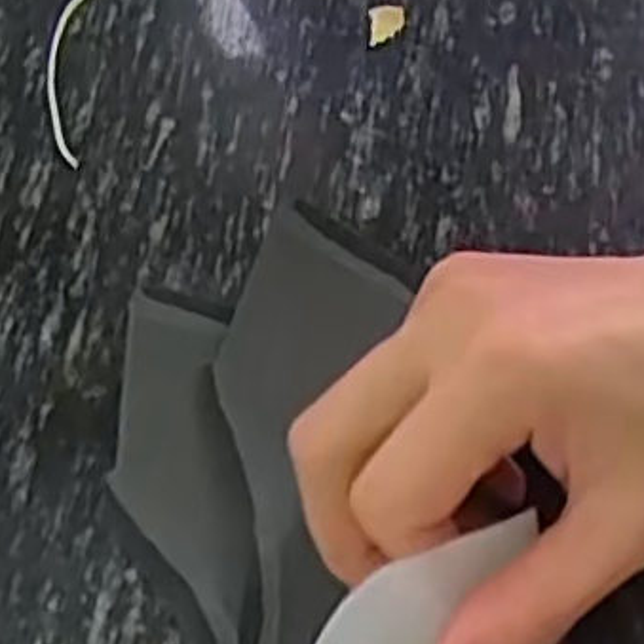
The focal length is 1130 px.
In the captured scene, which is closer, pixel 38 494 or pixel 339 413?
pixel 339 413

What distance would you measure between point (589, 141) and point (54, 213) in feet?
0.561

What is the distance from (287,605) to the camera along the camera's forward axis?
10.79 inches

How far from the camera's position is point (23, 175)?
364 millimetres

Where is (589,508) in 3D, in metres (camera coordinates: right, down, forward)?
(0.057, 0.040, 0.245)

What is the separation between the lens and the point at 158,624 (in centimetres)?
28.8

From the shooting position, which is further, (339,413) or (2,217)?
(2,217)

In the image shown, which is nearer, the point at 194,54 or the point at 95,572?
the point at 95,572

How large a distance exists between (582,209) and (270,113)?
106mm

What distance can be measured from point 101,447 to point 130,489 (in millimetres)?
17

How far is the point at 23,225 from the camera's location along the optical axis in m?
0.353

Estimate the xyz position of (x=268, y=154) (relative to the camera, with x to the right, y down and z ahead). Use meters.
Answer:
(-0.017, -0.054, 0.360)

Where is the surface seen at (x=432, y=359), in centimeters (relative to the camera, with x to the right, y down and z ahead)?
(2.4, 0.8, 24.5)

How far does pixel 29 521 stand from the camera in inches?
12.02

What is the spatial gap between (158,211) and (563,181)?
4.98 inches

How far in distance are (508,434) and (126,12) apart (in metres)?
0.234

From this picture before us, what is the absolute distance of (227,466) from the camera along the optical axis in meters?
0.302

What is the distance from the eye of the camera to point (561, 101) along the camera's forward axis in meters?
0.365

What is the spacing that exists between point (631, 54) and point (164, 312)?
17.9cm

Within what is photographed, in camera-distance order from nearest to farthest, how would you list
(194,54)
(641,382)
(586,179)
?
1. (641,382)
2. (586,179)
3. (194,54)

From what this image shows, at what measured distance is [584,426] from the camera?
239 millimetres

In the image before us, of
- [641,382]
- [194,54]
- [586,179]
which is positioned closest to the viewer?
[641,382]

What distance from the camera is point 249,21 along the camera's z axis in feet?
1.276
